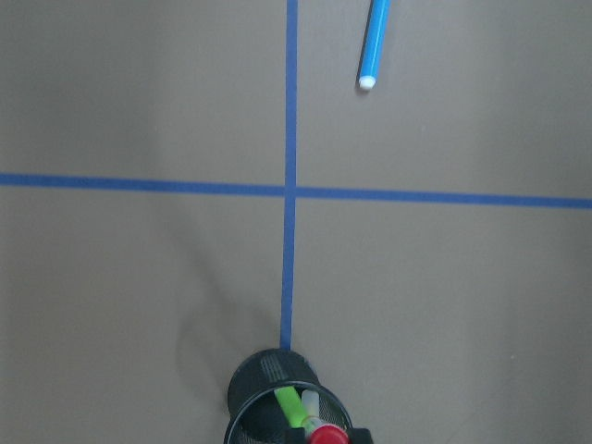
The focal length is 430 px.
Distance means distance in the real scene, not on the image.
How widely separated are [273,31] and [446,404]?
1.259ft

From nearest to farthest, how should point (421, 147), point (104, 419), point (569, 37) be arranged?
point (104, 419)
point (421, 147)
point (569, 37)

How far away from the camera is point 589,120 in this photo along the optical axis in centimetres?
44.0

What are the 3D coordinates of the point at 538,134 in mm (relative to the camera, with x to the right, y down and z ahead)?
(244, -90, 430)

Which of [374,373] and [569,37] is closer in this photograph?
[374,373]

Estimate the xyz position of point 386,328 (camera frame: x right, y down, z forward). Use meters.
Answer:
(0.084, 0.098, 0.401)

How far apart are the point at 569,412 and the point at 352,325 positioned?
246 mm

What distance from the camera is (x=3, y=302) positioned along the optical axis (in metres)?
0.35

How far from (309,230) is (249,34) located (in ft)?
0.60

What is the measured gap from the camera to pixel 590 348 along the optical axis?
1.430ft

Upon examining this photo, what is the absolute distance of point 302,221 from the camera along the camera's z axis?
0.39 metres

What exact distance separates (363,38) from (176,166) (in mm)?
210

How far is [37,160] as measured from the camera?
356 millimetres

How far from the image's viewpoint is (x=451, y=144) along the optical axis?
1.362 feet

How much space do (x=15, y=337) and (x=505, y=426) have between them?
17.86 inches

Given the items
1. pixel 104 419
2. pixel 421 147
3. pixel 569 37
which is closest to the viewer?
pixel 104 419

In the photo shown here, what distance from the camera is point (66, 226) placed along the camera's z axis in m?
0.36

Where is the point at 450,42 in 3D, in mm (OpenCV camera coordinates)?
(150, -177, 416)

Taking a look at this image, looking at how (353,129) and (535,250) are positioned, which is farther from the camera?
(535,250)

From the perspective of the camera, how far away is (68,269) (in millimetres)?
359

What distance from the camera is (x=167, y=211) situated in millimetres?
372

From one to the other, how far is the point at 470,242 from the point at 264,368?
23.0 cm

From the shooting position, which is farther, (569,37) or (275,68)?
(569,37)
